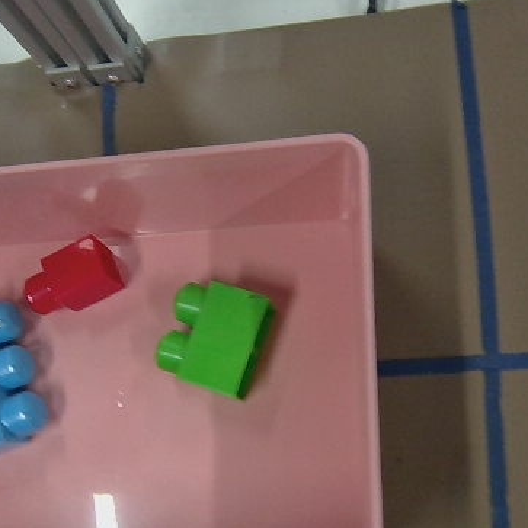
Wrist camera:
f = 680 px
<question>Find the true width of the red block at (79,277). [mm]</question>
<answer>40 mm</answer>
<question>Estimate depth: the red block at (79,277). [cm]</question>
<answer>42.7 cm</answer>
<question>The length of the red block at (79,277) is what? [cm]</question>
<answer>6.3 cm</answer>
